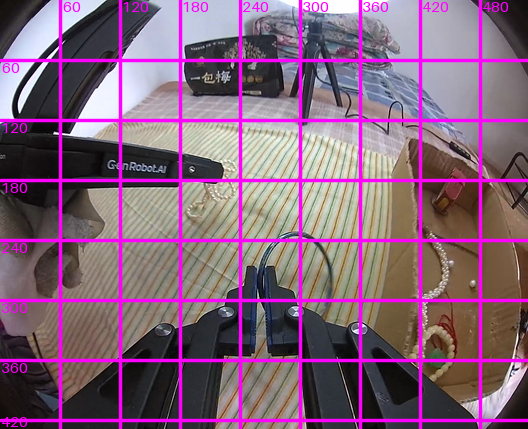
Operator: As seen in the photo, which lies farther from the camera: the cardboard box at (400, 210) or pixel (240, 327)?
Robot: The cardboard box at (400, 210)
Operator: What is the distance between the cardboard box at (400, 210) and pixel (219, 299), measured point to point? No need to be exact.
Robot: About 18 cm
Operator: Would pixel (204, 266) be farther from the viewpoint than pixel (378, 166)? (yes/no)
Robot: No
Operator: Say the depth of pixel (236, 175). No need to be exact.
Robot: About 24 cm
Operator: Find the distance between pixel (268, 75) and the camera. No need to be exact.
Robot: About 35 cm
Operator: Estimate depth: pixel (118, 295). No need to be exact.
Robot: About 16 cm
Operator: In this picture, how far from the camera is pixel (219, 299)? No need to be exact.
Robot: About 16 cm
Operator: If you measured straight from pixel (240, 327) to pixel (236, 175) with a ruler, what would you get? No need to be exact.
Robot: About 19 cm
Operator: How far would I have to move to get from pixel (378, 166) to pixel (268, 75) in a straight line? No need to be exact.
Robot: About 29 cm
